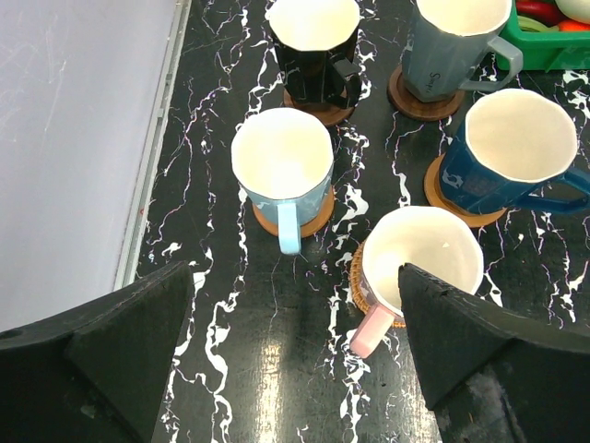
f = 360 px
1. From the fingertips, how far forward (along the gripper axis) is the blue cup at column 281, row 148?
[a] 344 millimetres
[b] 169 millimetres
[b]
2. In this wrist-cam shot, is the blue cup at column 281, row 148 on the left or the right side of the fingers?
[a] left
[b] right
[a]
